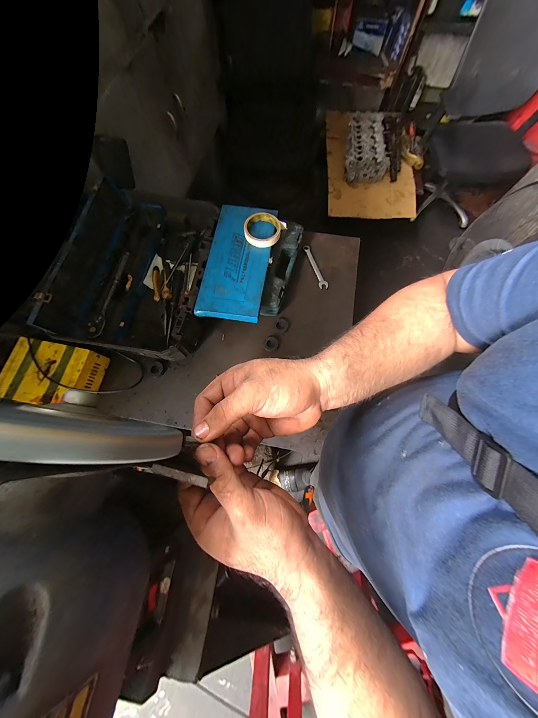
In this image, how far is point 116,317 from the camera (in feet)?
1.90

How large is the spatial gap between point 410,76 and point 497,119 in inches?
29.24

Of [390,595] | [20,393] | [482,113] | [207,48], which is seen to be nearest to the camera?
[390,595]

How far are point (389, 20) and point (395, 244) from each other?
3.824 feet

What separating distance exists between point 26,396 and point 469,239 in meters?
2.24

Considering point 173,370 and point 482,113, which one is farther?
point 482,113

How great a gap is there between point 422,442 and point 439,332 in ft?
0.38

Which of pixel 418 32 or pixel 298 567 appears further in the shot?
pixel 418 32

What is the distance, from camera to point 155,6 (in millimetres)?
787

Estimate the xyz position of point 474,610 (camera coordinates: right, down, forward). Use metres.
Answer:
(0.129, 0.157, 0.144)

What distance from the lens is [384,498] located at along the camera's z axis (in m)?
0.23

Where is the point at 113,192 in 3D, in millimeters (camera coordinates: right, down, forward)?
(-416, -446, 615)

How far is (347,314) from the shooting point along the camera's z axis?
1.983 ft

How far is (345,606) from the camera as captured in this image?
17.6 cm

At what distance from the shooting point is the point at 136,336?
1.920 feet

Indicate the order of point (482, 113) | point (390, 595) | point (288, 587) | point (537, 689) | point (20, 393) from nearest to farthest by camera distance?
point (537, 689)
point (288, 587)
point (390, 595)
point (20, 393)
point (482, 113)

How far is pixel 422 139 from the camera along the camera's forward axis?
1.40m

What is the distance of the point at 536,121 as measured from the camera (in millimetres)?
1304

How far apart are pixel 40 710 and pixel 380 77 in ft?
7.92

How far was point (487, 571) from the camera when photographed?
5.84 inches

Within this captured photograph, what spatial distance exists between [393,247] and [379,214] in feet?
1.07

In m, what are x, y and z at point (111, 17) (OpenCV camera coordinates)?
(-0.427, -0.925, 0.622)

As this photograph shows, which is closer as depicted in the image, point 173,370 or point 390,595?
point 390,595
